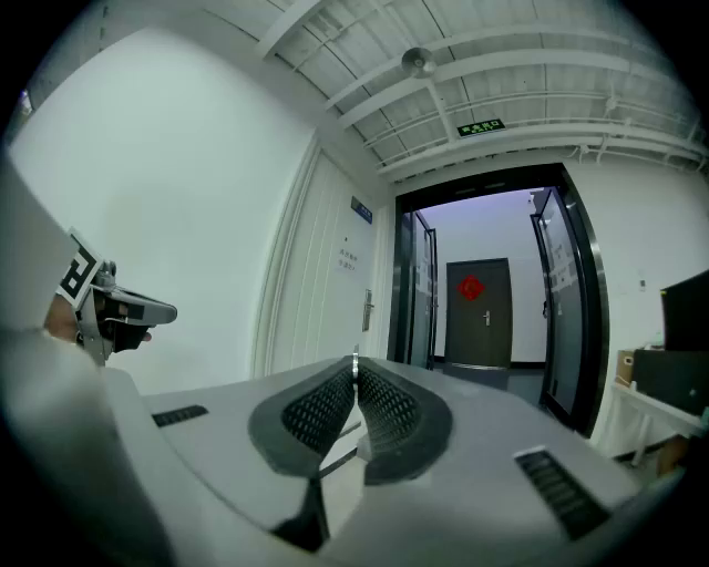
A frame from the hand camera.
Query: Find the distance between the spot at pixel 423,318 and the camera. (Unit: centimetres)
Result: I'd say 185.9 centimetres.
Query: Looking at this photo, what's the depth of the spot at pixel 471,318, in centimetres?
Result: It's about 321.0 centimetres away.
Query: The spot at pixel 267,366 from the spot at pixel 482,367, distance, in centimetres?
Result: That's roughly 400.8 centimetres.
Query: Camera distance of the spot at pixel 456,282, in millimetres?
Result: I'd say 3569 millimetres.
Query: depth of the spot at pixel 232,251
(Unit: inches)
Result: I'd estimate 22.8 inches.
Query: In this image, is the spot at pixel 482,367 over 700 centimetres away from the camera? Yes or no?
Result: No.
